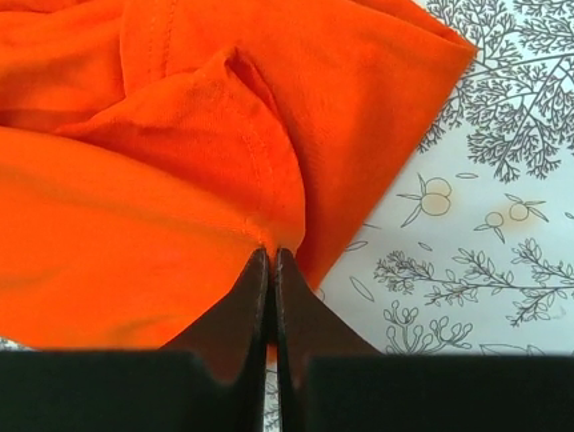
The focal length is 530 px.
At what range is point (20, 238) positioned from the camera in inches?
9.82

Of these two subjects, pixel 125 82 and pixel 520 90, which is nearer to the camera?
pixel 520 90

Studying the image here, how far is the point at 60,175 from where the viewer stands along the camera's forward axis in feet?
0.733

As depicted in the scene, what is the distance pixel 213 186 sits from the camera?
0.680ft

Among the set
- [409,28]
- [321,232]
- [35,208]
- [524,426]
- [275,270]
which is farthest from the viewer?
[35,208]

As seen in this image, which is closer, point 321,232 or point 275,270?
point 275,270

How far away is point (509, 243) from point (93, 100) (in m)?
0.181

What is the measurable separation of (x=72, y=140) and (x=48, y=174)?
0.071 ft

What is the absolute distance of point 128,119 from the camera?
210 millimetres

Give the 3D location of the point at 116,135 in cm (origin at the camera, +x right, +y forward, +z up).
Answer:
(-7.1, 21.6, 3.4)

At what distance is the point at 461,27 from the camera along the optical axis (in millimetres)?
187

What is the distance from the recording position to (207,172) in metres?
0.207

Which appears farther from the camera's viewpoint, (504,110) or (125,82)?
(125,82)

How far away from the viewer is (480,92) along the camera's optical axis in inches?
7.48

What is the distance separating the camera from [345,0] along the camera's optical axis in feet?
0.584

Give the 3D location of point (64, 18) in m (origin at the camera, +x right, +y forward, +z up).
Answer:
(-0.093, 0.212, 0.083)

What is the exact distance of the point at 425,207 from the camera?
206mm

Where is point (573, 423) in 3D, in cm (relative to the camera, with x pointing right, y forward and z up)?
(1.7, 3.2, -1.2)

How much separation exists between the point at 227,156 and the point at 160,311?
0.075 meters

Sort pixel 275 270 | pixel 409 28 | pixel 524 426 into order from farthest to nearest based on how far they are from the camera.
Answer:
pixel 409 28 > pixel 275 270 > pixel 524 426

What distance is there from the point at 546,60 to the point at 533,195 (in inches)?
1.89

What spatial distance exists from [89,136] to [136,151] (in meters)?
0.024

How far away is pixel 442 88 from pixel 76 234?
0.167 metres
